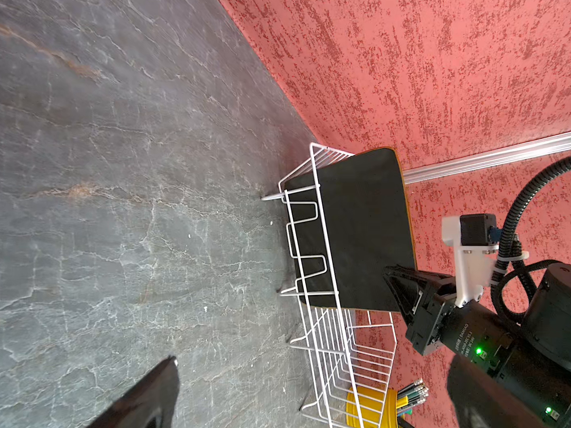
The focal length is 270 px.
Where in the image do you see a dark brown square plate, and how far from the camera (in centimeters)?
[361,227], 36.4 centimeters

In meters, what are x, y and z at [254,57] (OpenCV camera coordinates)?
(-0.052, -0.265, 0.504)

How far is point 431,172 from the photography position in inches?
33.32

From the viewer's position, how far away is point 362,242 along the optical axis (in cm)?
36.6

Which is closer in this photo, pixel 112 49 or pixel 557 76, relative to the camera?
pixel 112 49

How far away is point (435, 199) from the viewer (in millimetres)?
829

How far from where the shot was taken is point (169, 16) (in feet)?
1.138

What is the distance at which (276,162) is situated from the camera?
517 millimetres

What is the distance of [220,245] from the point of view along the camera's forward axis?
36.0cm

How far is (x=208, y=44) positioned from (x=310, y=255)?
32.3 cm

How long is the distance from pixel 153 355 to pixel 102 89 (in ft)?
0.756

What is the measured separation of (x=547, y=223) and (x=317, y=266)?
692 mm

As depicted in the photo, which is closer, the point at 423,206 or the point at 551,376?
the point at 551,376

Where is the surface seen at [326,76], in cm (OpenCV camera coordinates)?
(9.0, -27.1, 57.4)

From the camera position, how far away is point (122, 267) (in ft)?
0.839

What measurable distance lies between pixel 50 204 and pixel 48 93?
3.19 inches

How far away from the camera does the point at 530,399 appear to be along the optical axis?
20.5 cm

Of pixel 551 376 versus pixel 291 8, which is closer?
pixel 551 376
